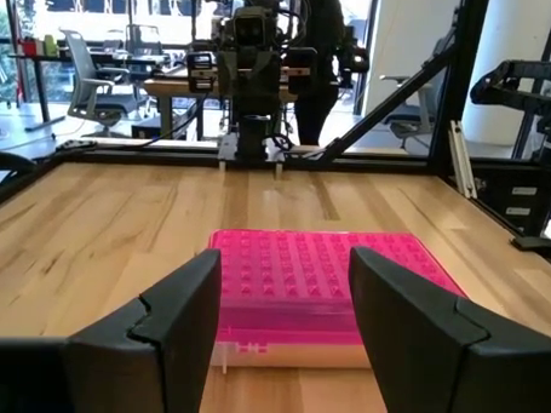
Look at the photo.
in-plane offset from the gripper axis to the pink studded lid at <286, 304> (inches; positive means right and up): (0.5, -4.4)
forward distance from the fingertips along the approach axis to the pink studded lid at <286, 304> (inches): 5.6
